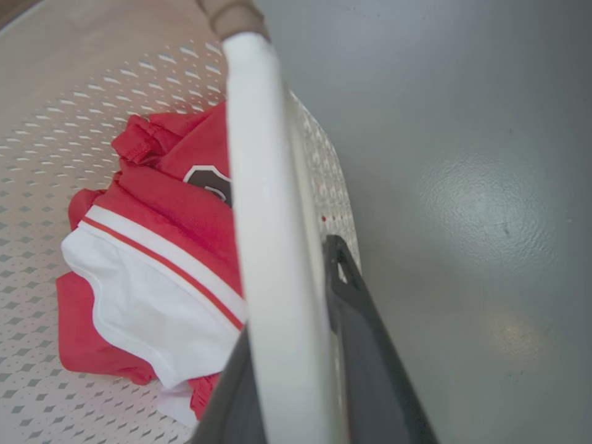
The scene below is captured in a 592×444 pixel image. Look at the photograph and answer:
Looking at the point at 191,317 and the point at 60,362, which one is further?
the point at 60,362

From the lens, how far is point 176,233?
16.5cm

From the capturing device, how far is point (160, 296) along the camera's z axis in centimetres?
16.1

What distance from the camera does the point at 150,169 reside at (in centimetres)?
18.6

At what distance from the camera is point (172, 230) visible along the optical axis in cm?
16.6

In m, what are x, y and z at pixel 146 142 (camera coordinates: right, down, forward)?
(-0.092, -0.049, 0.186)

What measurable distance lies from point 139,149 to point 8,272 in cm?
14.3

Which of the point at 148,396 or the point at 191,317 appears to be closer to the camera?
the point at 191,317

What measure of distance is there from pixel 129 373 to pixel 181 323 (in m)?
0.09

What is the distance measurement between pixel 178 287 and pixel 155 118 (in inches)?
4.13

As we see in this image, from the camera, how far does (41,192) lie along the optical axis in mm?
219

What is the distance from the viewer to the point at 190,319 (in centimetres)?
15.7

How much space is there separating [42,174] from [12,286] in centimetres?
8.6

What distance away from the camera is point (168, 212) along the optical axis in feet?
0.57

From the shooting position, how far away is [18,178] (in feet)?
0.67

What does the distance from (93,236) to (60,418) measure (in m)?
0.13

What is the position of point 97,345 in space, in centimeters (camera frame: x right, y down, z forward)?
(-13.1, 8.2, 19.8)

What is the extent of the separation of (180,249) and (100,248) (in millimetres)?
59

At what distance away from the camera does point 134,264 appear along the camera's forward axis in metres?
0.17

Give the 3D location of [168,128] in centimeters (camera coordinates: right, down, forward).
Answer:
(-7.8, -5.7, 18.4)
